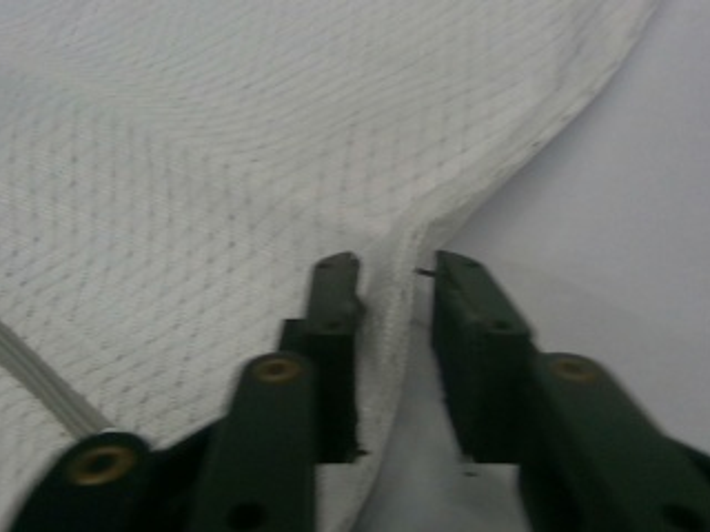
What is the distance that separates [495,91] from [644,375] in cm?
8.5

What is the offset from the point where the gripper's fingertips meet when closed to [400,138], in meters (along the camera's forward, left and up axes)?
(0.026, -0.004, 0.043)

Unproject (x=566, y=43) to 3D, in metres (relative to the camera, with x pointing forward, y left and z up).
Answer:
(0.140, -0.062, 0.065)

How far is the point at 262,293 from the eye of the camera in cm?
11.6

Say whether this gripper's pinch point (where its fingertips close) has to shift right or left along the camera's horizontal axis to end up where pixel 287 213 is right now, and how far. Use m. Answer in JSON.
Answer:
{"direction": "left", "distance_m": 0.025}

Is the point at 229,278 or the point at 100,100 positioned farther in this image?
the point at 100,100

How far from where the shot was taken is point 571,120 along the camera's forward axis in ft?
0.430

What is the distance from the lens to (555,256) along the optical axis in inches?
4.72

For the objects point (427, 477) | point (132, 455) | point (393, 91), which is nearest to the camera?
point (132, 455)

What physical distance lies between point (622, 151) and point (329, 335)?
3.96 inches

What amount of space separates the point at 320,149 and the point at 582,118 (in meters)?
0.074

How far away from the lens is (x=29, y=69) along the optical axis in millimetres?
175

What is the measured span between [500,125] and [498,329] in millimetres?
75

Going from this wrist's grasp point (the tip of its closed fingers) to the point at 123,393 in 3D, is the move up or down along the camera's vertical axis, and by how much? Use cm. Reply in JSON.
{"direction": "down", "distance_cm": 2.4}

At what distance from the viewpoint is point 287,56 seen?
0.162 meters

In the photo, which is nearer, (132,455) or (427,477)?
(132,455)

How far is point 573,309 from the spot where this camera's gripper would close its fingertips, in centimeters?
4.3

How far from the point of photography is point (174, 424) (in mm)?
106

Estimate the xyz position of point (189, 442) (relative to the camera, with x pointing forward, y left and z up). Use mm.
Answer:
(65, 23, -24)

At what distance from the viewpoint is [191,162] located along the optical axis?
143 millimetres

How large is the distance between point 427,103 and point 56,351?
0.402 ft

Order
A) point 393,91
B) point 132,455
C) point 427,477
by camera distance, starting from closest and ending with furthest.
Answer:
point 132,455, point 427,477, point 393,91

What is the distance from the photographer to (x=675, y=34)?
0.450 ft

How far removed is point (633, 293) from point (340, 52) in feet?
0.372

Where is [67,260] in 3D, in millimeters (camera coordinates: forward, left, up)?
(141, 84, 2)

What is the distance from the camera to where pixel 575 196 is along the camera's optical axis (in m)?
0.125

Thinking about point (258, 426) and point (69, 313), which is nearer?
point (258, 426)
